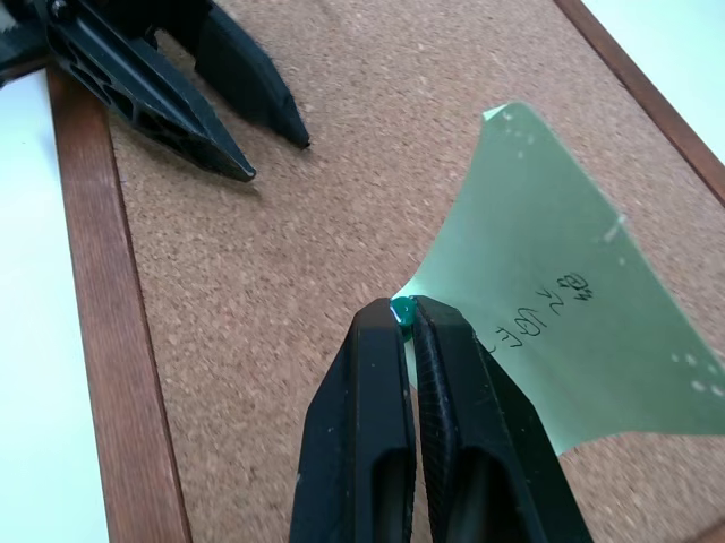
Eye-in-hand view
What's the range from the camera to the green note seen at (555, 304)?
80 millimetres.
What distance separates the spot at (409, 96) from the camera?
208 millimetres.
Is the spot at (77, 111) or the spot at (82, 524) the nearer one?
The spot at (82, 524).
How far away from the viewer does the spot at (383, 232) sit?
171 millimetres.
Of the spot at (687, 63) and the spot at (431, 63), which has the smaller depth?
The spot at (431, 63).
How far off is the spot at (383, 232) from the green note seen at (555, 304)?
97 millimetres.
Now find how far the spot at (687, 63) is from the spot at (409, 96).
197 millimetres.
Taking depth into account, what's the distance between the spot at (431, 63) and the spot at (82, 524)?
230 millimetres.
